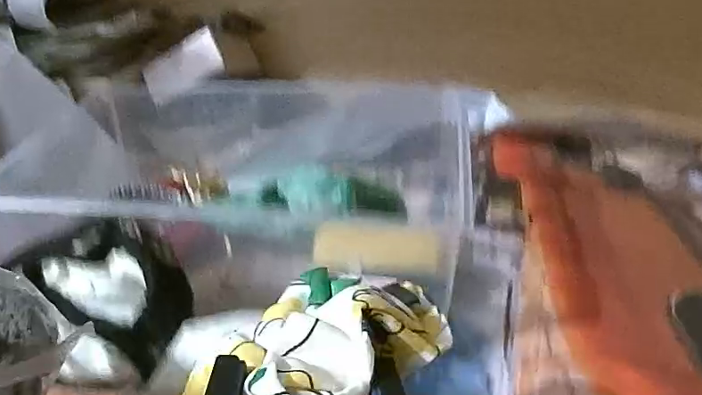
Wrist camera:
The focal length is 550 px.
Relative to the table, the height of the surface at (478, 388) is 0.0 in.
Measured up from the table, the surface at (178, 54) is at 3.7 in.
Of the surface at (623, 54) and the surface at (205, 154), the surface at (623, 54) is higher.
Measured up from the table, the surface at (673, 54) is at 3.7 in.
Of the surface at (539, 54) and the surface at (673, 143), the surface at (539, 54) is higher.
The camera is 6.8 in above the table.
